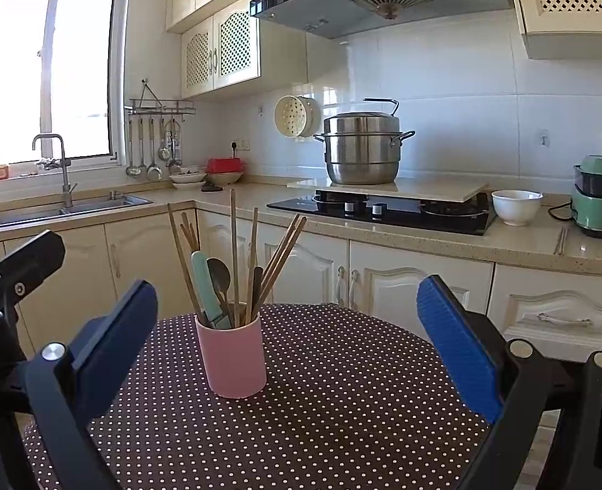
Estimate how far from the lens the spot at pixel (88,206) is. roughly 136.5 centimeters
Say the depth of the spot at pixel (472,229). roughly 78.2 centimeters
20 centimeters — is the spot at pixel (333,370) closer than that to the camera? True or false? false
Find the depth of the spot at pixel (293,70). roughly 146.2 centimeters
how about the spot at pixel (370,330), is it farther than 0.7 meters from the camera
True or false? false
